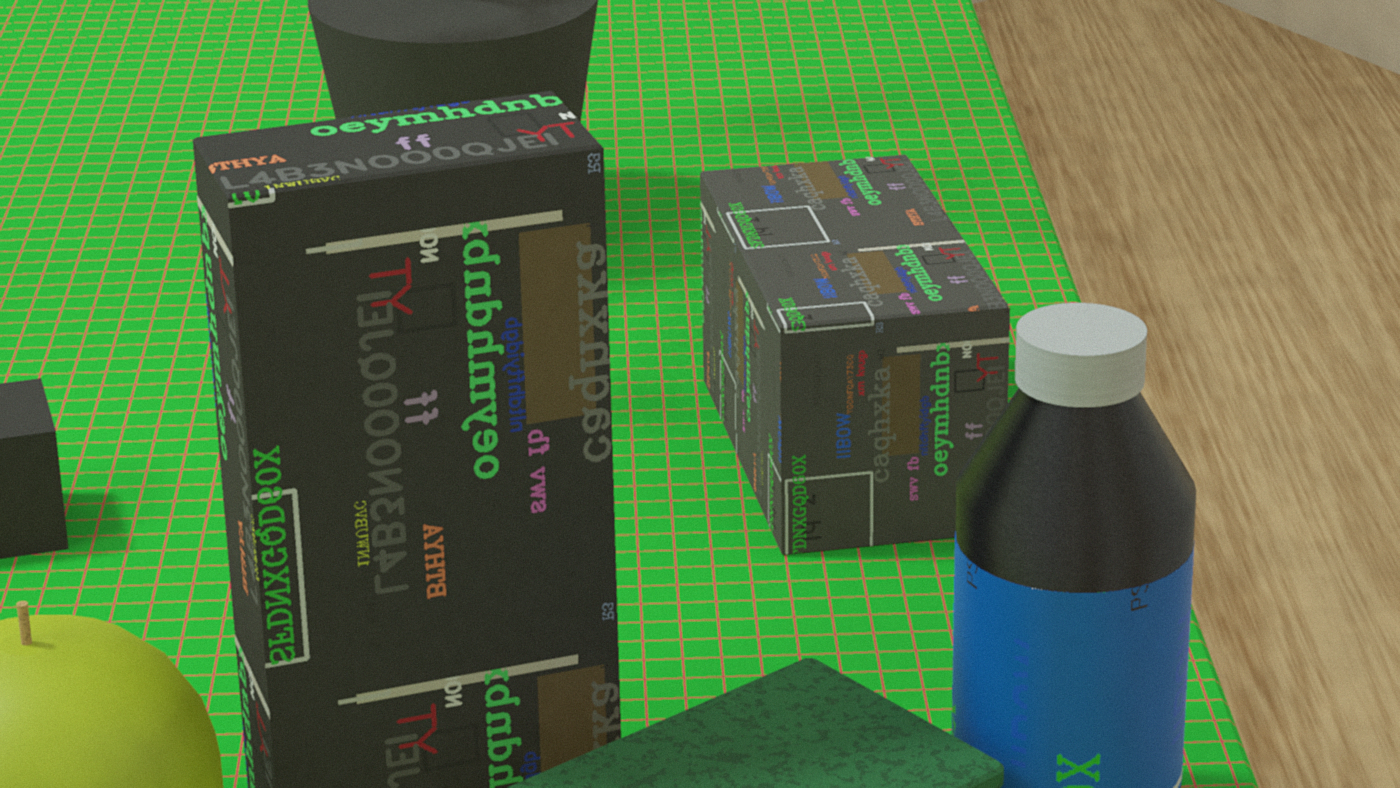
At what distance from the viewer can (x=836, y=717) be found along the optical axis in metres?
0.807

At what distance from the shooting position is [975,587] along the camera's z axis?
0.786m

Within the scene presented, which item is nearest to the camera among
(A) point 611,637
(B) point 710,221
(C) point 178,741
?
(C) point 178,741

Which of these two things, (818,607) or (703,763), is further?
(818,607)

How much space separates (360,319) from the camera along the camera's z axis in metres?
0.758

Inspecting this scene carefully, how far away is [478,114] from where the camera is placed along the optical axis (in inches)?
30.72

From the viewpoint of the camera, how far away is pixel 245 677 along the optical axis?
819 millimetres

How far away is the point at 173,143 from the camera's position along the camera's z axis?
1.273 meters

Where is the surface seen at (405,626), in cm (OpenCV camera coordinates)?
(-7.0, 5.5, 79.4)

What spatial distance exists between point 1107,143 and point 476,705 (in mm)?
3116

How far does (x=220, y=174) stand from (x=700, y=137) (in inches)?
21.08

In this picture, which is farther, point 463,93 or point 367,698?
point 463,93

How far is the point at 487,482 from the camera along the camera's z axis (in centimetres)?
78.6

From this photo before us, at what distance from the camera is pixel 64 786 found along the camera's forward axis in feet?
2.431

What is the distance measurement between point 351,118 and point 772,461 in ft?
0.735

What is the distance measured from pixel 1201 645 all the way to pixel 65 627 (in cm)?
31.5

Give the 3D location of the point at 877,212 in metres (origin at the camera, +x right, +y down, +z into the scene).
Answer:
(0.053, -0.055, 1.004)

